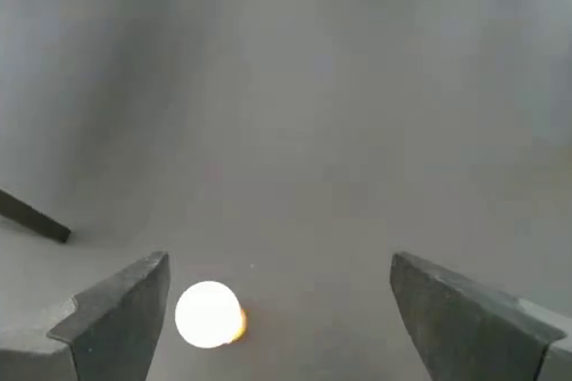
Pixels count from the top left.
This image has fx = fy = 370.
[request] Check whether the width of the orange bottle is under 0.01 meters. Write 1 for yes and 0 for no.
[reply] 0
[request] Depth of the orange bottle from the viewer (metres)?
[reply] 0.154
